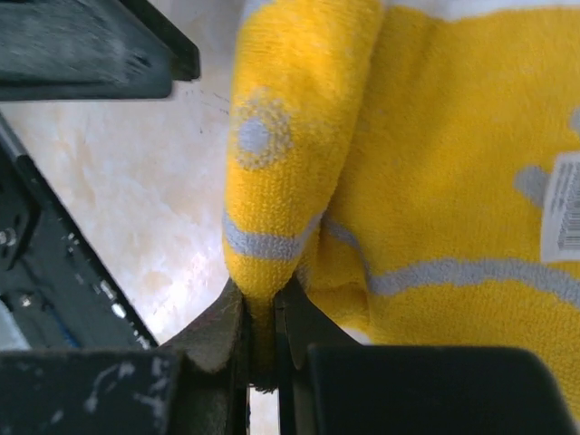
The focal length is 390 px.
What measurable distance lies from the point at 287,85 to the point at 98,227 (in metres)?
0.193

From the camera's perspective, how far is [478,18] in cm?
12.6

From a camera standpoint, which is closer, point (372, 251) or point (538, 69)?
point (538, 69)

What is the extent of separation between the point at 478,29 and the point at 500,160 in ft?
0.141

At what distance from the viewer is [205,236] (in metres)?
0.203

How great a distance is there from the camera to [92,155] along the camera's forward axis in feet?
0.793

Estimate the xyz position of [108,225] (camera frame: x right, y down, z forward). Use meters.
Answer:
(-0.114, 0.005, 0.243)

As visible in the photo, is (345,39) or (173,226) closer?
(345,39)

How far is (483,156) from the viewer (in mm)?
124

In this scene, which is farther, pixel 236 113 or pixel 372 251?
pixel 372 251

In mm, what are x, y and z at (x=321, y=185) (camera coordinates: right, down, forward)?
(9, -9, 115)

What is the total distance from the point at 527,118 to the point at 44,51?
0.433 ft

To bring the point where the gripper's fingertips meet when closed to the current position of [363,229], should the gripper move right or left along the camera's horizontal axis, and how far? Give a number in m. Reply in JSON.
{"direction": "right", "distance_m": 0.034}

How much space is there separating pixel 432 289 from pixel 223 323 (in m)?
0.073

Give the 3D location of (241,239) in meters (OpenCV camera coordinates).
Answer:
(-0.014, 0.006, 0.110)

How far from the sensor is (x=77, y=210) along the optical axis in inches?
10.16

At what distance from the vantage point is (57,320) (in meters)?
0.278

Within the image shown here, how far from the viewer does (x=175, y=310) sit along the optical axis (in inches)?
8.70

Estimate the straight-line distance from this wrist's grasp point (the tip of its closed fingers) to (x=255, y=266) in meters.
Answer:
0.039

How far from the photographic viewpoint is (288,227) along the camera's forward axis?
0.362 ft

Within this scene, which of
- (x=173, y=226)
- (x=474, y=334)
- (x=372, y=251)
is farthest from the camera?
(x=173, y=226)

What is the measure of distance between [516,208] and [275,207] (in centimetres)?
7.3

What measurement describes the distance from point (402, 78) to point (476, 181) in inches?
1.67

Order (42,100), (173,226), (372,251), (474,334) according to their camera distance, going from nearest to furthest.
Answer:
(42,100) → (474,334) → (372,251) → (173,226)

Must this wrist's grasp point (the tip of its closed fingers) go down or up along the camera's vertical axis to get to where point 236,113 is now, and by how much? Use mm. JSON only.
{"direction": "up", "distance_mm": 50}

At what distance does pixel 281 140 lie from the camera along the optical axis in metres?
0.105

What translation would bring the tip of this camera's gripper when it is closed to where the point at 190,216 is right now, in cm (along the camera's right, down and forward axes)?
(-4.5, -2.2, 5.7)
